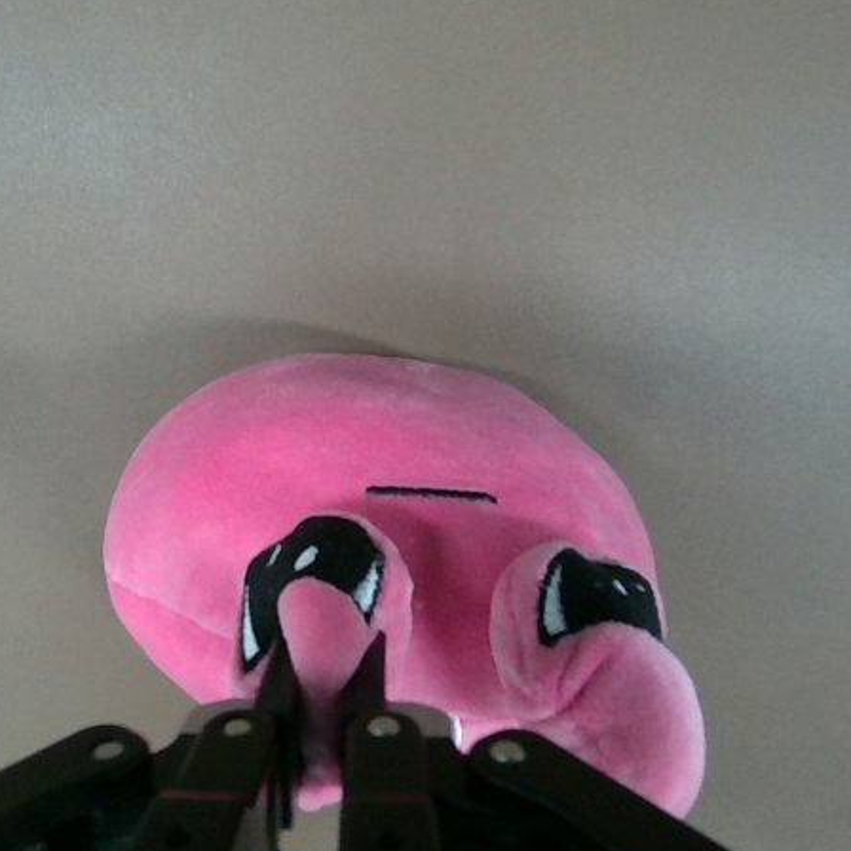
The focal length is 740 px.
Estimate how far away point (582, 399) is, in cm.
32.0
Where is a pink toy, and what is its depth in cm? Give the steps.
Position in the image: (323, 500)
Edges: (108, 578), (655, 587)
Size in pixels = sqrt((655 - 108)^2 + (587 - 578)^2) = 547 px
Real size: about 14.5 cm
Distance from the camera = focal length * real size / size in pixels = 740 * 14.5 / 547 = 19.6 cm
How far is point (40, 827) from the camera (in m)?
0.10
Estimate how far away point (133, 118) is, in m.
0.28
